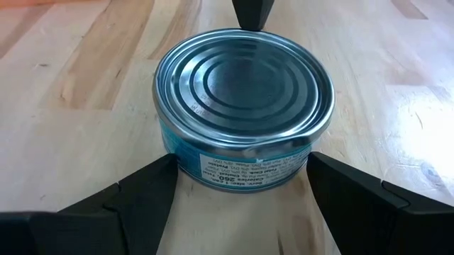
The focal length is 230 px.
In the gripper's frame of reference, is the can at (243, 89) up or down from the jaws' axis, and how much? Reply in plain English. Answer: The up/down move of the end effector in its own frame that lines it up with the can at (243, 89) is 0.035 metres up.
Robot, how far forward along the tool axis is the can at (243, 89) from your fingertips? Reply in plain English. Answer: Moving straight along its axis, the tool tip reaches the level of the can at (243, 89) after 0.007 metres.
